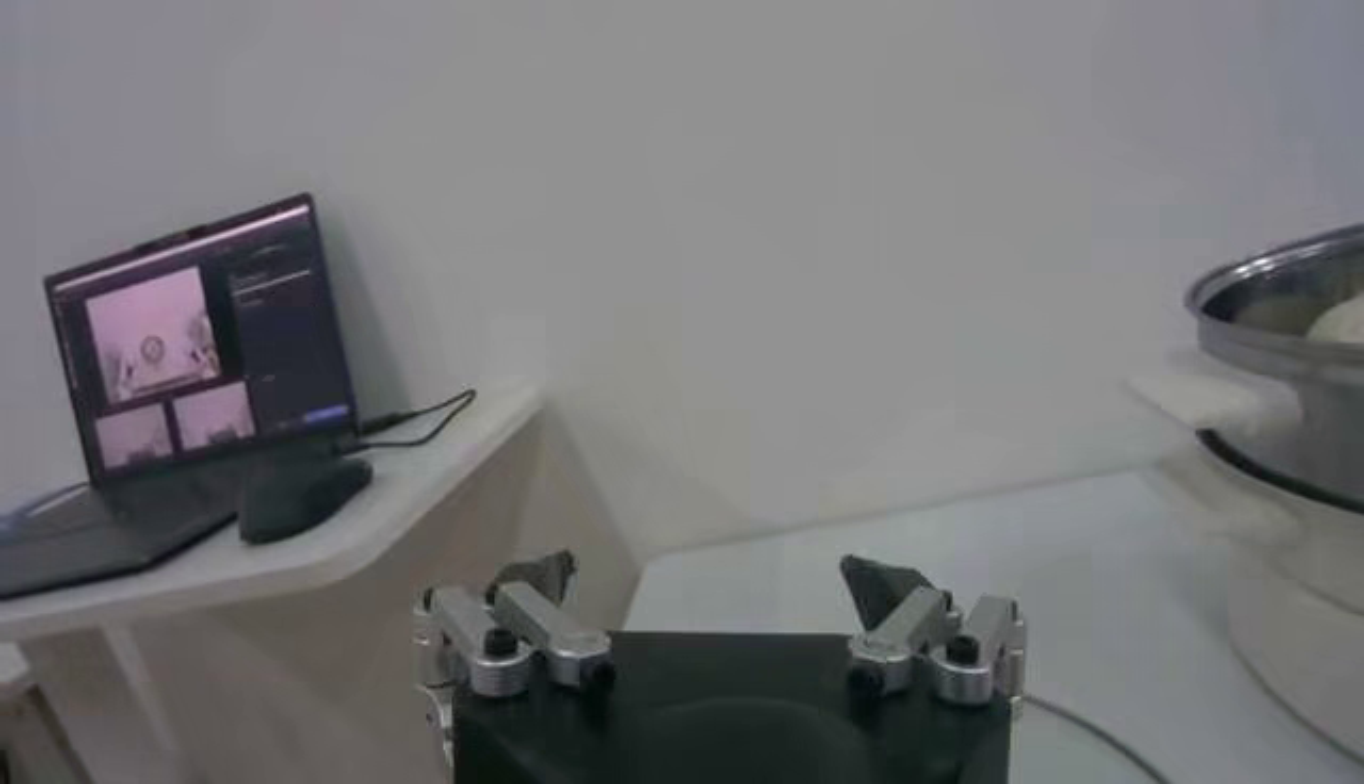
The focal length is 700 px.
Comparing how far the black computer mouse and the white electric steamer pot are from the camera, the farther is the black computer mouse.
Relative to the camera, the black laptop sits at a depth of 72.9 centimetres.
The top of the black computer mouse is 25.0 centimetres above the table.
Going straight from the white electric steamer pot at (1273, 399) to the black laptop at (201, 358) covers 87.8 centimetres.
